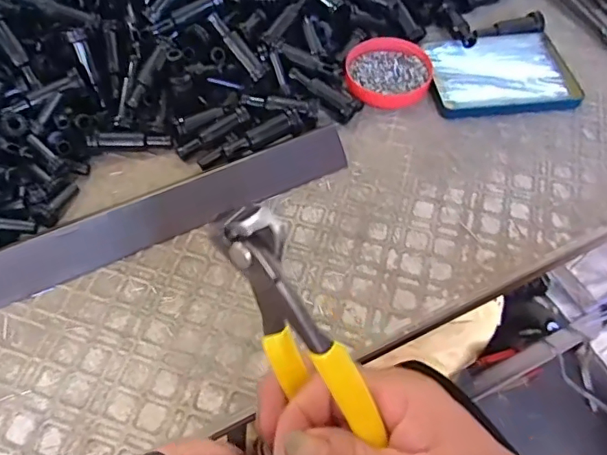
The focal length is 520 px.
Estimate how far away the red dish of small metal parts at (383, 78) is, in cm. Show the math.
Edge pixels: (344, 73), (433, 73)
Physical size: about 8.0 cm
Apparent size = 433 - 344 = 89 px
Distance = focal length * physical size / apparent size = 520 * 8.0 / 89 = 46.7 cm
